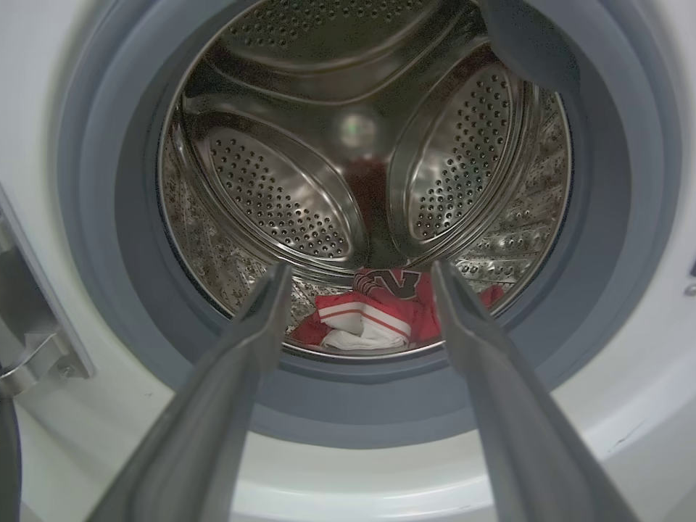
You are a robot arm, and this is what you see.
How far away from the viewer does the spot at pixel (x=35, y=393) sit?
24.4 centimetres.
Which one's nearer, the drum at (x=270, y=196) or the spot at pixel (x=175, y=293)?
The spot at pixel (x=175, y=293).
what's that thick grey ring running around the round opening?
a rubber door seal
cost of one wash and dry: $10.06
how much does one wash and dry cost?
one wash and dry costs $10.06.
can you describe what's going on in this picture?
a gripper with two grey fingers is pointed into the open door of a white front-loading washing machine. the shiny metal inside has perforated panels, and there's a small pile of red and white clothes at the bottom.
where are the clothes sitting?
they're in the bottom of the washing machine drum.
